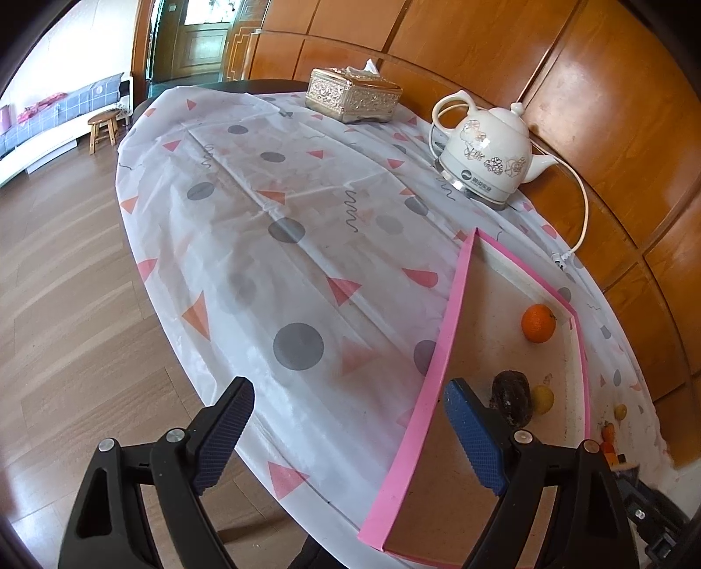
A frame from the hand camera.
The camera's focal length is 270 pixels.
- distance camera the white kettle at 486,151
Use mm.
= 333
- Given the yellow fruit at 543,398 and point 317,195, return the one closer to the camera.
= yellow fruit at 543,398
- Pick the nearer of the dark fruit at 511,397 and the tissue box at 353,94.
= dark fruit
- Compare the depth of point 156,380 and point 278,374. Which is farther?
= point 156,380
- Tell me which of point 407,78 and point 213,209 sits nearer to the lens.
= point 213,209
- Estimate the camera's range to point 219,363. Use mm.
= 162
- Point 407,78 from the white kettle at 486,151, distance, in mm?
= 375
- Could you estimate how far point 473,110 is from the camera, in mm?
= 333
